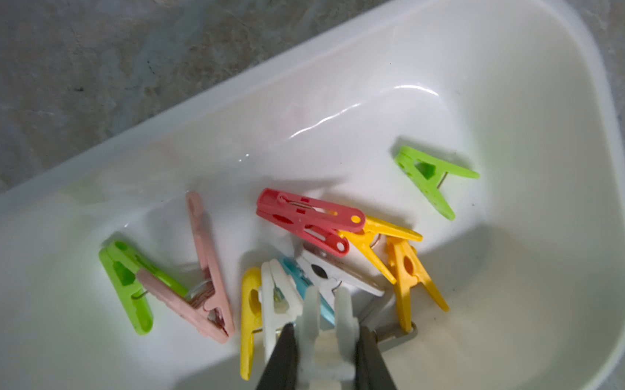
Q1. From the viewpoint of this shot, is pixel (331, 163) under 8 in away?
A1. Yes.

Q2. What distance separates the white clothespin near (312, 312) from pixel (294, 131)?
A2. Approximately 3.5 in.

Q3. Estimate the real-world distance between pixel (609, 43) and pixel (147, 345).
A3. Approximately 13.0 in.

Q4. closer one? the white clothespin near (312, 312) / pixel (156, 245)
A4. The white clothespin near (312, 312).

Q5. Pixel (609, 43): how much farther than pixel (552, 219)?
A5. Approximately 0.9 in.

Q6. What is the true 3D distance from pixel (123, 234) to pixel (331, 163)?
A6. Approximately 4.7 in.

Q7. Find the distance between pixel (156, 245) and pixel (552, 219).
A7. Approximately 8.3 in.

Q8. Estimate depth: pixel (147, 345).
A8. Approximately 6.0 in.

